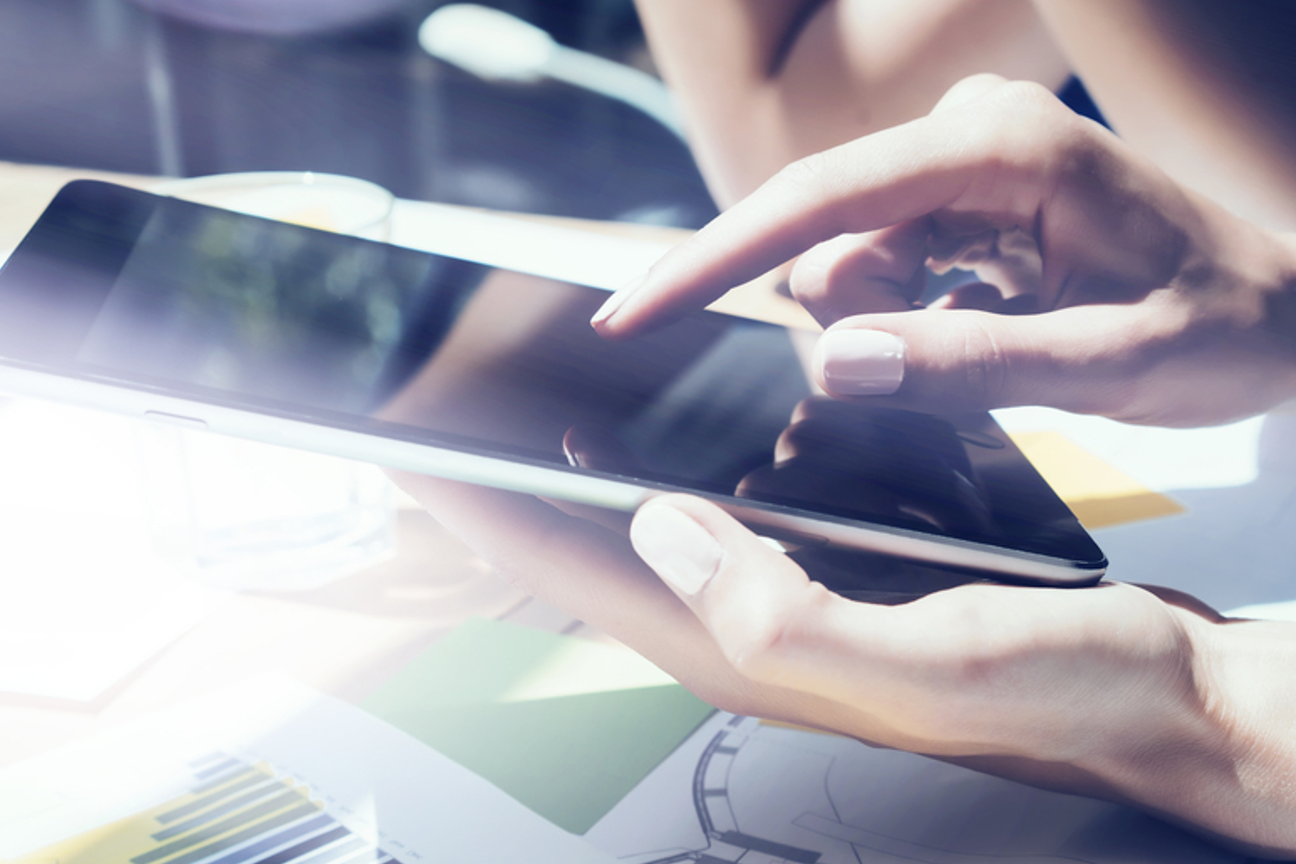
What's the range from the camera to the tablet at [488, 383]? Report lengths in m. 0.31 m, roughly.
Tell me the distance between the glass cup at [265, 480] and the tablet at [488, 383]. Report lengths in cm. ~8 cm
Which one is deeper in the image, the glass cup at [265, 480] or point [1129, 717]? The glass cup at [265, 480] is the farther one.
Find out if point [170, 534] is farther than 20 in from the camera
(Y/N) N.
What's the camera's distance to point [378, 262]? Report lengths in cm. I'd say 35 cm.
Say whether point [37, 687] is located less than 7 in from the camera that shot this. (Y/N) N.
